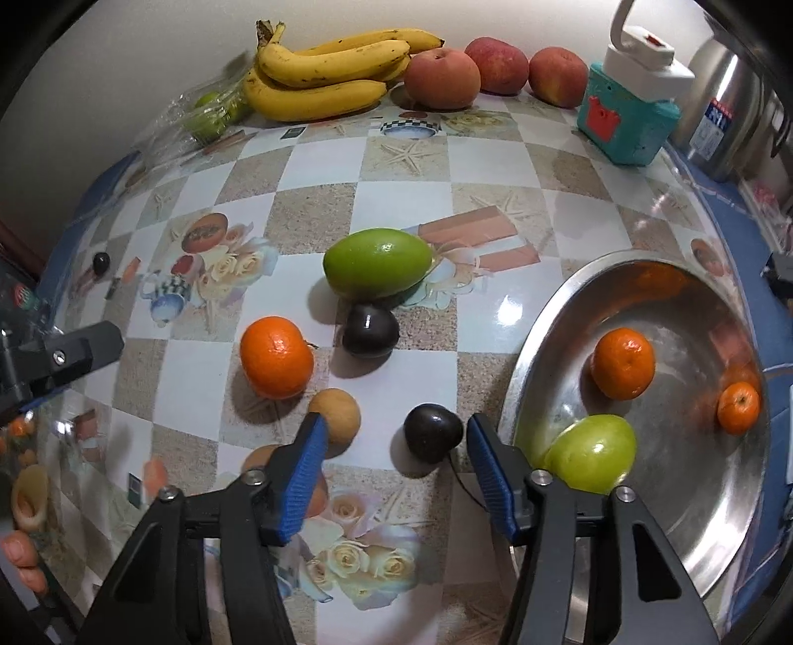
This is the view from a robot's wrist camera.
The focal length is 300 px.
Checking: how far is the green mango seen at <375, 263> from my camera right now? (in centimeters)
14.2 cm.

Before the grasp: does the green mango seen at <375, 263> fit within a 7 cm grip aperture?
Yes.

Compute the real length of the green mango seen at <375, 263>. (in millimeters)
56 mm.

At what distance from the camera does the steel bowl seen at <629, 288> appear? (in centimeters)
13.7 cm.

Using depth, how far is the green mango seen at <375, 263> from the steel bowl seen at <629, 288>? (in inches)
5.7 in.

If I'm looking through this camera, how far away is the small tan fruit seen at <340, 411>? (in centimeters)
13.2 cm.

